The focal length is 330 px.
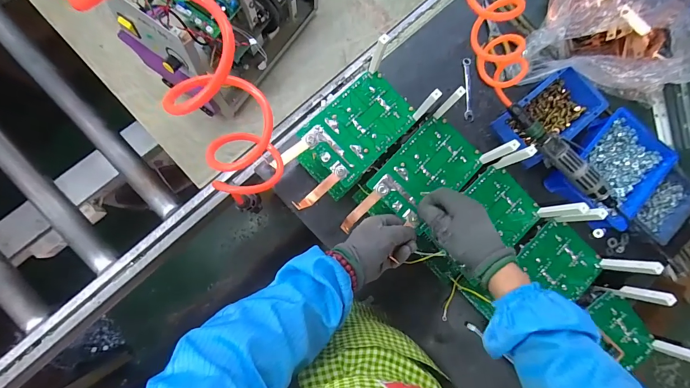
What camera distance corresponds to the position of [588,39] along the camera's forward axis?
67.2 cm

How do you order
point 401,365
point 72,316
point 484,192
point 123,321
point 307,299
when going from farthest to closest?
1. point 123,321
2. point 72,316
3. point 484,192
4. point 401,365
5. point 307,299

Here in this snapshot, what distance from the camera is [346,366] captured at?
40.7 cm

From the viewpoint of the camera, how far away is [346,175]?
0.493 meters

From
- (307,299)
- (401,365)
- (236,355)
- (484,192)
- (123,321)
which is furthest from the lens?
(123,321)

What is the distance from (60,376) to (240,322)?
3.963 feet

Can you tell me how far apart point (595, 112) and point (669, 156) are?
0.164 meters

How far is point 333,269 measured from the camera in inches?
14.86

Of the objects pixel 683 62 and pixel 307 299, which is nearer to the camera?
pixel 307 299

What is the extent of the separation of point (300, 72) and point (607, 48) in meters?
0.635

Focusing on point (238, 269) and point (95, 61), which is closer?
point (95, 61)

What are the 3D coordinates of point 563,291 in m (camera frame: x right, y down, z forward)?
(0.331, 0.147, 0.498)

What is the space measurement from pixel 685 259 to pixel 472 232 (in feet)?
4.966

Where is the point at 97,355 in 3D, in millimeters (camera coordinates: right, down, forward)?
(-877, 573, 1164)

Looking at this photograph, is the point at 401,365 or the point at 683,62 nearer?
the point at 401,365

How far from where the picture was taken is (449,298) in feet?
1.985

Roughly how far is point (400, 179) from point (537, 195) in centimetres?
33.0

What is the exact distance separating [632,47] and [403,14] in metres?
0.447

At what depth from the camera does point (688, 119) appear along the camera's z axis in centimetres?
68.0

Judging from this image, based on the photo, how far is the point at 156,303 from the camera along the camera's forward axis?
1214mm

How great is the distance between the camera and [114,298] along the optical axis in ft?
1.942

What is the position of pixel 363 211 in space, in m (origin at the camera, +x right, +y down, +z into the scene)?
(0.028, 0.027, 0.502)

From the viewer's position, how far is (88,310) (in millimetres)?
572
